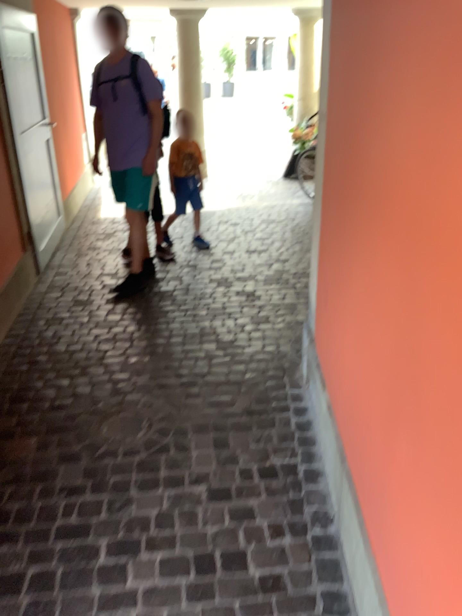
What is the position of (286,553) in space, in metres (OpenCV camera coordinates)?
(0.18, 0.82, 1.69)

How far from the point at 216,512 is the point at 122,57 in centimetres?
274

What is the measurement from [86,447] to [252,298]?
68.0 inches

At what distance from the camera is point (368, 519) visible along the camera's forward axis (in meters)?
1.38

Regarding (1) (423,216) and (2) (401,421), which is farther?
(2) (401,421)

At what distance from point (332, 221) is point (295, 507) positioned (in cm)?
104

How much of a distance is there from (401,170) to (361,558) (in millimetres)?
1088

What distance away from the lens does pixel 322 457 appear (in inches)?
76.1

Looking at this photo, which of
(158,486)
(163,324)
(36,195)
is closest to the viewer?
(158,486)

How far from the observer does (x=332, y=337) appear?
1.85 meters

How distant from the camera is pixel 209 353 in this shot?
2891 millimetres

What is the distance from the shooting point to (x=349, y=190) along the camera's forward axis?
156 cm

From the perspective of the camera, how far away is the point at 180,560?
5.44 ft

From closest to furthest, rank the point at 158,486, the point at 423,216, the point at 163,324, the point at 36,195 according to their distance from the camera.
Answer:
the point at 423,216 → the point at 158,486 → the point at 163,324 → the point at 36,195

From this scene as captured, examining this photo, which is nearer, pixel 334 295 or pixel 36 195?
pixel 334 295

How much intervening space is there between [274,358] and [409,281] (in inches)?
72.3

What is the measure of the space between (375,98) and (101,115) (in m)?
2.53

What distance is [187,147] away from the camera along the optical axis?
446 centimetres

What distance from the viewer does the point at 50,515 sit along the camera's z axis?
1831 millimetres

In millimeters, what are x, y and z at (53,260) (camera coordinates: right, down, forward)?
(-1464, -342, 4273)

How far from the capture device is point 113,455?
211 centimetres

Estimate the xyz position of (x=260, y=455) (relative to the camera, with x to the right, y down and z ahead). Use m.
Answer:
(0.12, 0.63, 2.12)

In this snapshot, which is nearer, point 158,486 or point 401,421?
point 401,421
